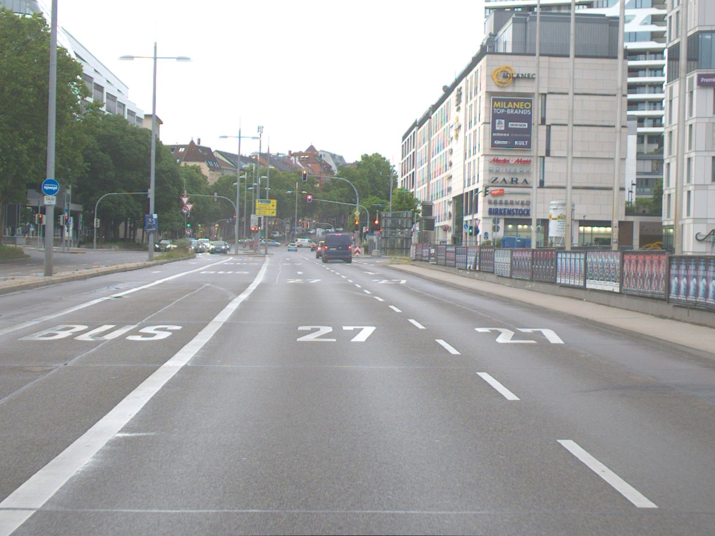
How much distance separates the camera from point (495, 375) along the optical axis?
17.1 metres

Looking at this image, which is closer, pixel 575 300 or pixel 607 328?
pixel 607 328

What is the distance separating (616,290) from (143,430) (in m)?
23.5

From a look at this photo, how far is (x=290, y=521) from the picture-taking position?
27.1 ft

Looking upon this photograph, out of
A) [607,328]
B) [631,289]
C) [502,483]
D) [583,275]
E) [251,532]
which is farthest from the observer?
[583,275]

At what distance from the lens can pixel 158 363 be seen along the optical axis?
1857cm

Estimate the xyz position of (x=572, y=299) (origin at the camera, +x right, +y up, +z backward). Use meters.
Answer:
(4.97, -0.73, -35.46)

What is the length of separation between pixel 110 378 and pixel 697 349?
8587mm

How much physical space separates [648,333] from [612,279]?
34.4 feet

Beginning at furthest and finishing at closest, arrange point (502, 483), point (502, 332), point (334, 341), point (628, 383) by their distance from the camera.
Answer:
point (502, 332) → point (334, 341) → point (628, 383) → point (502, 483)

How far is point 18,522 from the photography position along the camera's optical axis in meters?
8.19

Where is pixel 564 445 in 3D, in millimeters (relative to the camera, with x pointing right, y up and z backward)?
(1564, -1331, -11570)

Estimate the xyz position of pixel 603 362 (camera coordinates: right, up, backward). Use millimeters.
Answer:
(3088, -1184, -19244)

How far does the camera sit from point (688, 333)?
2302 cm

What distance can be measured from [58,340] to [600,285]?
16708 mm

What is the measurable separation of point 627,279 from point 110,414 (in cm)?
2130

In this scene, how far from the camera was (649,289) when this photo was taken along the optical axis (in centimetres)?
3081

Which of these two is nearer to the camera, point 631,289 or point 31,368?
point 31,368

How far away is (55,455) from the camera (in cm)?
1074

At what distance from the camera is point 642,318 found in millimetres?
27195

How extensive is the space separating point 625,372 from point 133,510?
10.3m

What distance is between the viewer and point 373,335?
24053 mm

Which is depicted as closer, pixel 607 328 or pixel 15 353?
pixel 15 353
